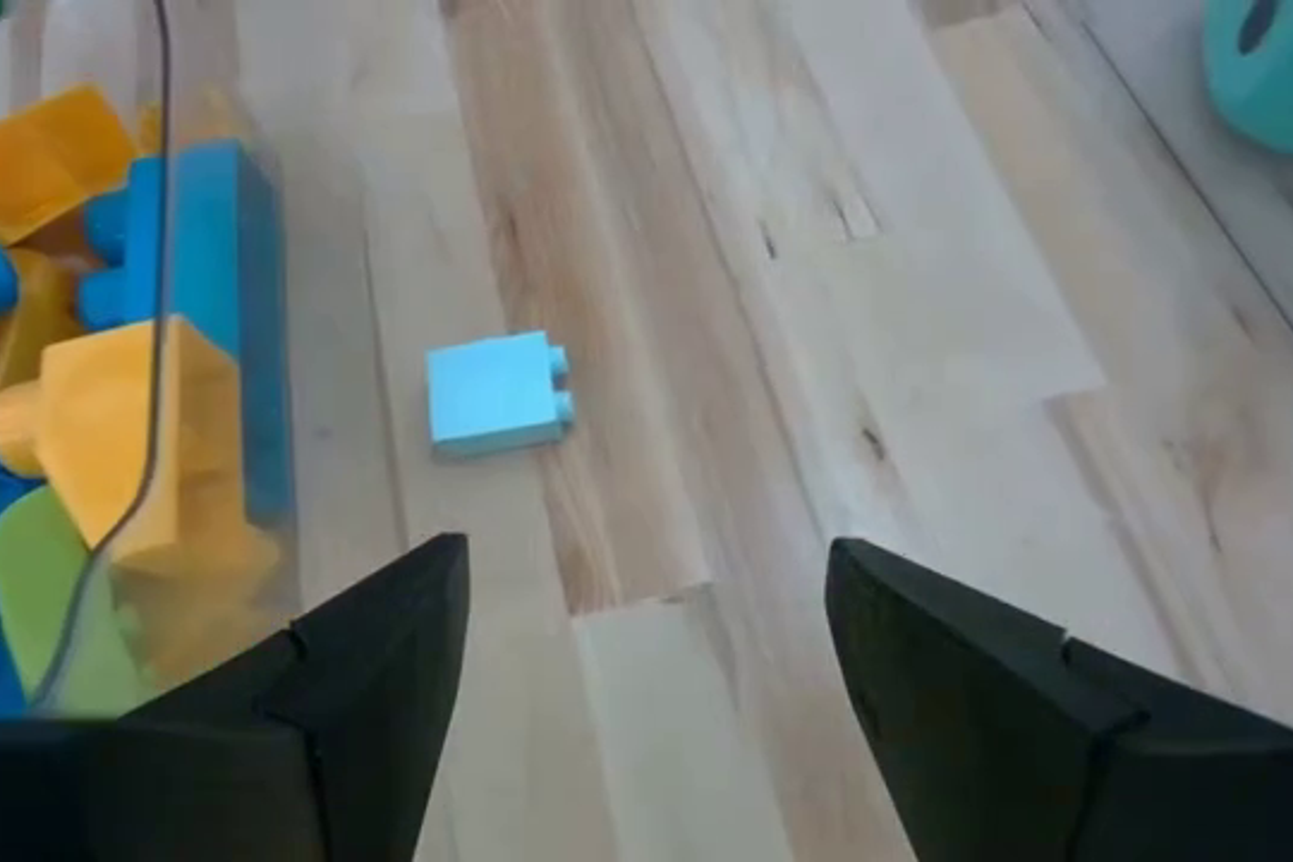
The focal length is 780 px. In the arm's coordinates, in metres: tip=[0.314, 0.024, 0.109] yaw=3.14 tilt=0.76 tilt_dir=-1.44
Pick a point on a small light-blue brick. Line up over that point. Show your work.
Small light-blue brick: pixel (499, 408)
Where the gripper would land: (669, 666)
Error right in the picture ≈ -0.048 m
Error up in the picture ≈ 0.076 m
Picture right, in the arm's axes = (cos(yaw), sin(yaw)) = (cos(3.14), sin(3.14)) = (-1.000, 0.002)
Picture up, in the arm's axes = (-sin(yaw), cos(yaw)) = (-0.002, -1.000)
Move = error right × picture right + error up × picture up = -0.048 × (-1.000, 0.002) + 0.076 × (-0.002, -1.000) = (0.048, -0.076) m
Goal = tip + move = (0.314, 0.024) + (0.048, -0.076) = (0.362, -0.052) m
Length of the move = √(0.048² + (-0.076)²) = 0.090 m
Already lined up (within 0.02 m)? 0.090 ≥ 0.02, so no
